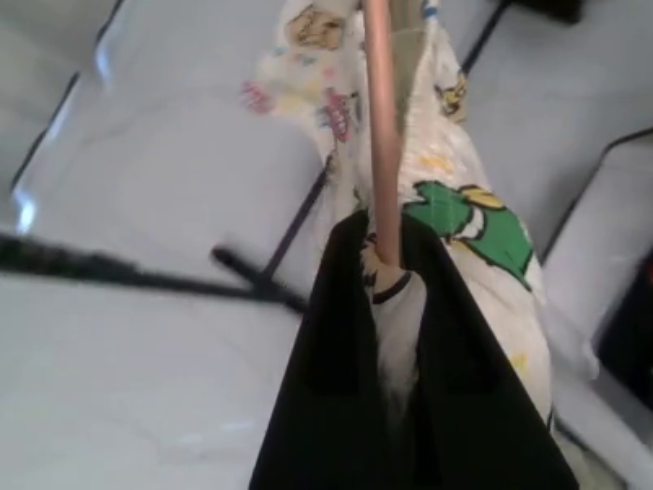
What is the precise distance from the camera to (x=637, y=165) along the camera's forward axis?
649 millimetres

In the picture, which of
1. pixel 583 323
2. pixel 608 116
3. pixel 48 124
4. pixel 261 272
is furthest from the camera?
pixel 48 124

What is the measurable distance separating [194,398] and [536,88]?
0.91m

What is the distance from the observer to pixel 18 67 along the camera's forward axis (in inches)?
48.40

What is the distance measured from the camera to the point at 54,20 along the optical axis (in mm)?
1234

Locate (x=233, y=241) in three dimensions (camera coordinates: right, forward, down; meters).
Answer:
(-0.199, 1.150, -0.007)

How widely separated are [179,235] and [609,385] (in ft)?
2.97

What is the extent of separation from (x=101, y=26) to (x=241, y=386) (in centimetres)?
96.8

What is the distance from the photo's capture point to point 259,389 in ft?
3.52

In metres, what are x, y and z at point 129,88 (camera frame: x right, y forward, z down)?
(-0.489, 1.322, -0.389)

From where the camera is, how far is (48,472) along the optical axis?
1180mm

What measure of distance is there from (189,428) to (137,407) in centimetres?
13.2

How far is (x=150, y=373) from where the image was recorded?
115.5 cm

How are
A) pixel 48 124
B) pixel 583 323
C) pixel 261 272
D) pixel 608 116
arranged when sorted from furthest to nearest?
pixel 48 124
pixel 261 272
pixel 608 116
pixel 583 323

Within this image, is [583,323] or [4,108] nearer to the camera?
[583,323]

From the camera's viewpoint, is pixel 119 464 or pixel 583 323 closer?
pixel 583 323

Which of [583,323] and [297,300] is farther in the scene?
[297,300]

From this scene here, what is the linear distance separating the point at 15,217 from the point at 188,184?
0.52 meters

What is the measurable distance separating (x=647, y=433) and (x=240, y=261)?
30.71 inches

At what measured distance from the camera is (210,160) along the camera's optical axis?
1205mm

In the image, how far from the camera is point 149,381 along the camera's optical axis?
3.774ft

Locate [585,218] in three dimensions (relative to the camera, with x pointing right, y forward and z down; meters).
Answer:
(0.326, 0.660, -0.033)

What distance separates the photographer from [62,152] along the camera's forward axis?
53.75 inches
